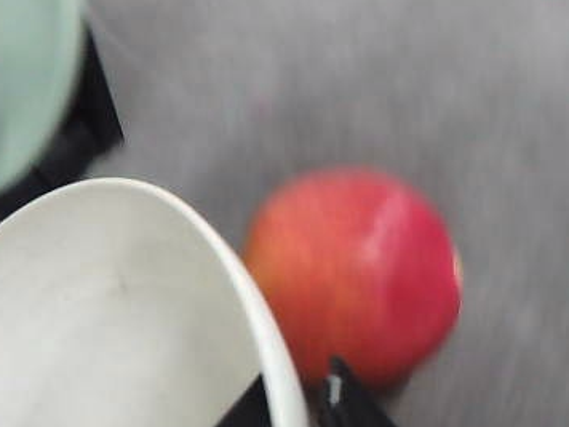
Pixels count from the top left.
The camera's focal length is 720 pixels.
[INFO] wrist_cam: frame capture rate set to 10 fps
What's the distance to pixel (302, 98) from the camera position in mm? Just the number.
411
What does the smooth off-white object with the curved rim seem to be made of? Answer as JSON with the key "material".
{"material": "plastic or ceramic"}
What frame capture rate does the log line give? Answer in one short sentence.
The frame capture rate is 10 fps.
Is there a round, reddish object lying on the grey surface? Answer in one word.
Yes
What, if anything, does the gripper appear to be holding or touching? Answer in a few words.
The rim of a white bowl-like object
